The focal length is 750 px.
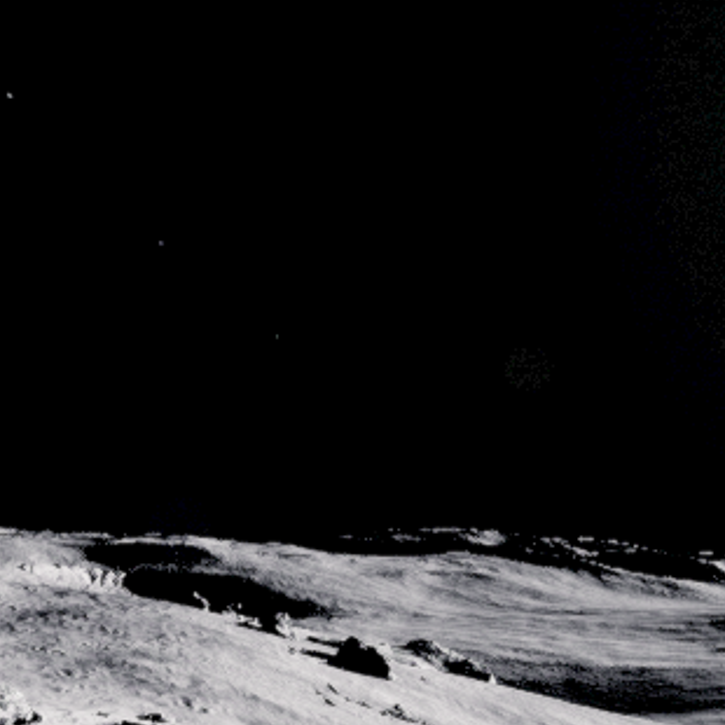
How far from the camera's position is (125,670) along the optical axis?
38.9 meters

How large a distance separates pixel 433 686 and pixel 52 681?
4111 centimetres

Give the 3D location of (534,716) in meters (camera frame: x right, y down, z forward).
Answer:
(14.74, 30.92, 60.82)

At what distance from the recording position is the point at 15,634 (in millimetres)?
48879

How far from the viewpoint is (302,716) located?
117 feet

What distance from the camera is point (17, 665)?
3658 centimetres

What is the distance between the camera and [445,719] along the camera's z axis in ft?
163

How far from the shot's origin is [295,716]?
35.1 m

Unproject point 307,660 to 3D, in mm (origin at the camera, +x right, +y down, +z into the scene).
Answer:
(-4458, 24758, 58480)

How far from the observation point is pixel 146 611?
69.4m

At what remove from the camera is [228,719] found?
30.7 meters

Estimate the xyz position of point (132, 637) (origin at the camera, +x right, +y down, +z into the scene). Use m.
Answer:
(-16.38, 20.06, 51.72)

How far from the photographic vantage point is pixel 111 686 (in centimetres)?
3364
